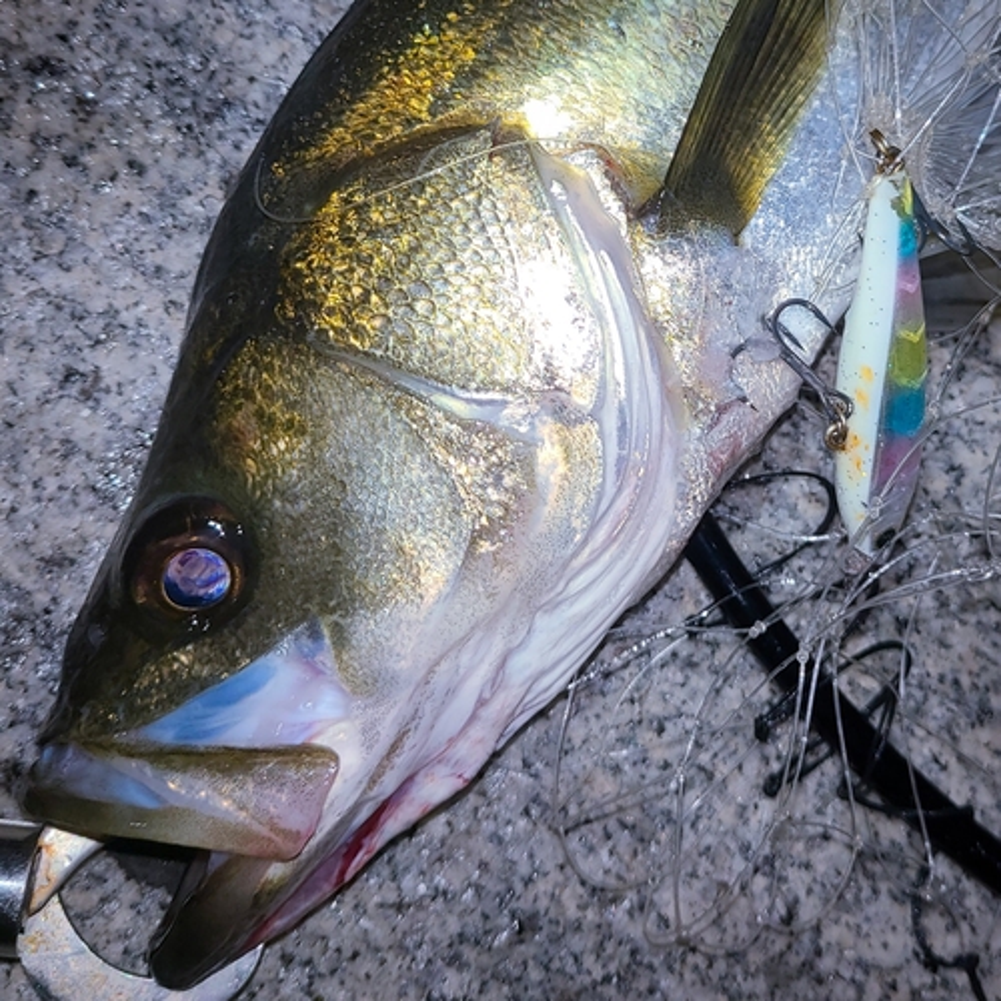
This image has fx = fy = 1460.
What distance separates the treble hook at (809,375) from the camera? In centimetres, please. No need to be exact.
The distance from the camera to the treble hook at (809,375) is 27 centimetres.
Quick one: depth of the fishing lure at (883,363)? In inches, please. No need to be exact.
The fishing lure at (883,363) sits 11 inches from the camera.
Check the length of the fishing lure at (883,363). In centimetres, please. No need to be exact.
End to end, the fishing lure at (883,363) spans about 8 centimetres.
